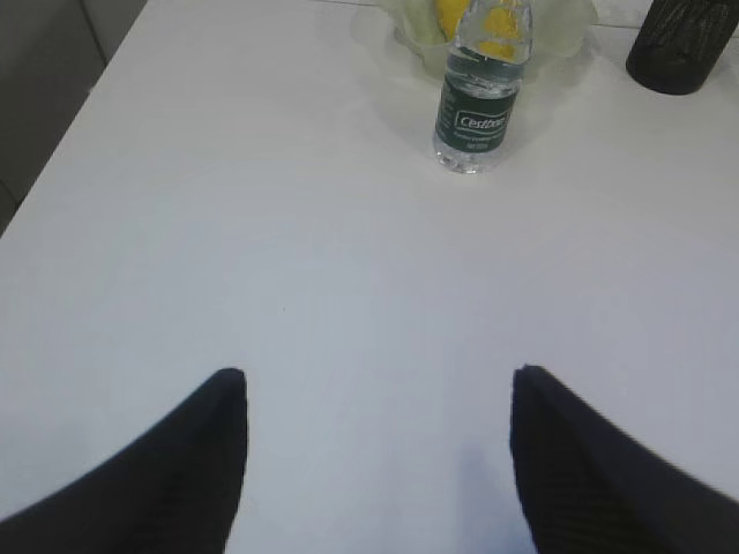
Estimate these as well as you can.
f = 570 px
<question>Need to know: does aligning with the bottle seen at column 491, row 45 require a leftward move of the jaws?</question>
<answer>No.</answer>
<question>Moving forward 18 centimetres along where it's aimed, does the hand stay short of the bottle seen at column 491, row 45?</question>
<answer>Yes.</answer>
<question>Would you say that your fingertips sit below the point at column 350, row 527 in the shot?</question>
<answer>No.</answer>
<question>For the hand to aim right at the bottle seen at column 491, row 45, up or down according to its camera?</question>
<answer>Up.</answer>
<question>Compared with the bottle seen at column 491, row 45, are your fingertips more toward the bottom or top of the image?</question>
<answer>Bottom.</answer>
